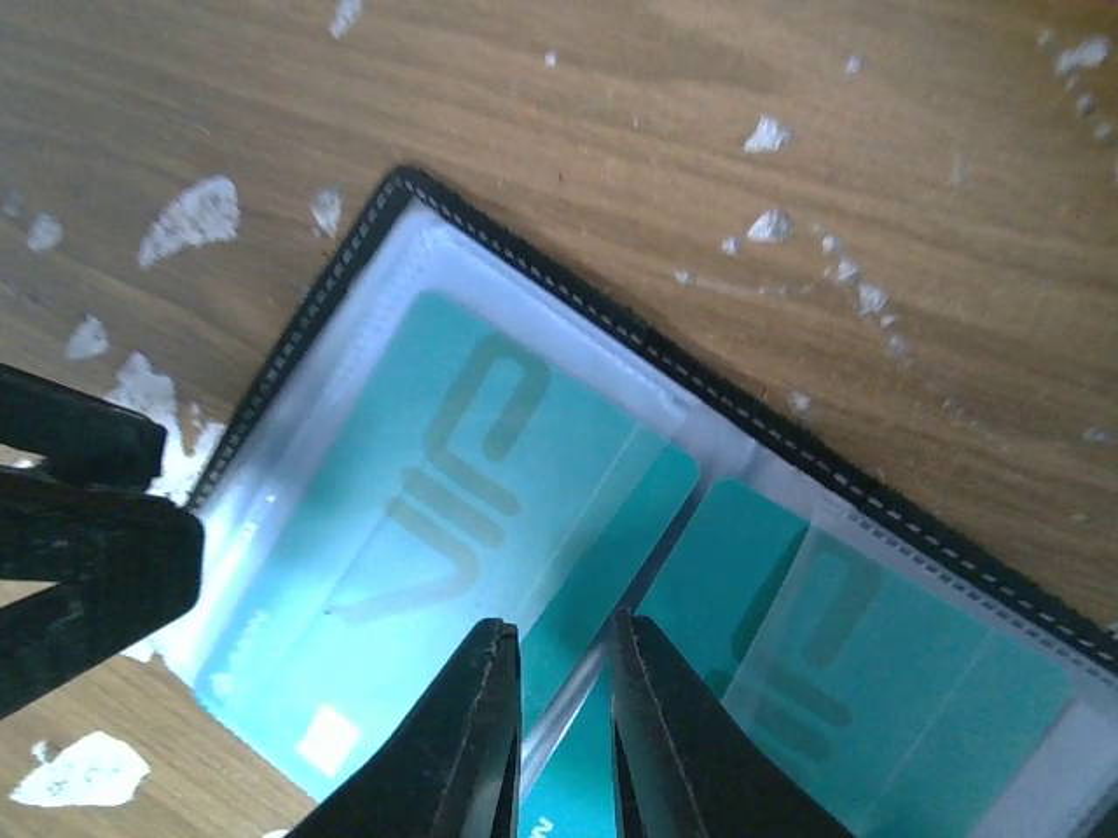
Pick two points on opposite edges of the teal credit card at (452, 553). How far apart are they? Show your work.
Real size ~ 8.4 cm
Opposite edges: (304, 789), (565, 375)
Size in the image = sqrt((565 - 304)**2 + (789 - 375)**2) = 489 px
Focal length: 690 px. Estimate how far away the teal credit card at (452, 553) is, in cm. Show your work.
Depth = focal length * real size / size in the image = 690 * 8.4 / 489 = 11.9 cm
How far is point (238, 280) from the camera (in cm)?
13.7
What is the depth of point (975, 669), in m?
0.09
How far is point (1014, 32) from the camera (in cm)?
10.2
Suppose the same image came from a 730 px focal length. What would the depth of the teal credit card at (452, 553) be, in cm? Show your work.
Depth = focal length * real size / size in the image = 730 * 8.4 / 489 = 12.5 cm
